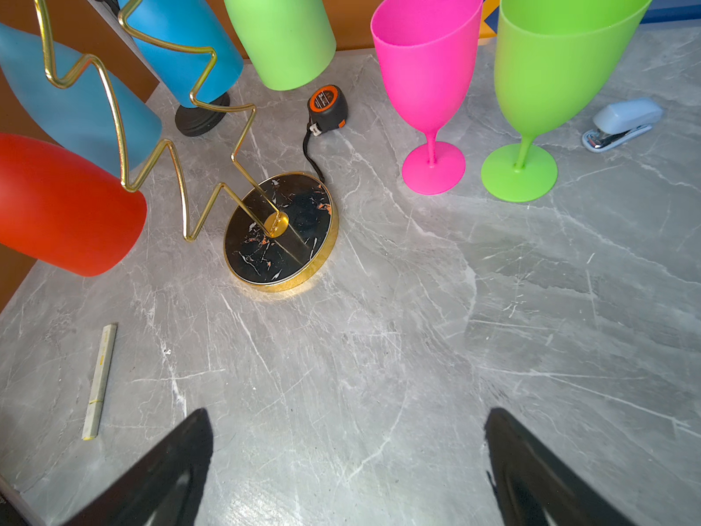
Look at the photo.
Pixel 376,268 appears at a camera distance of 33.2 cm.
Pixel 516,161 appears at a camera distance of 31.4 cm.
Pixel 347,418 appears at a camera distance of 28.2 cm.
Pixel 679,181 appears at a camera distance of 27.6 cm.
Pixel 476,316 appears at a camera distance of 28.3 cm.
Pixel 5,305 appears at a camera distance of 55.3 cm.
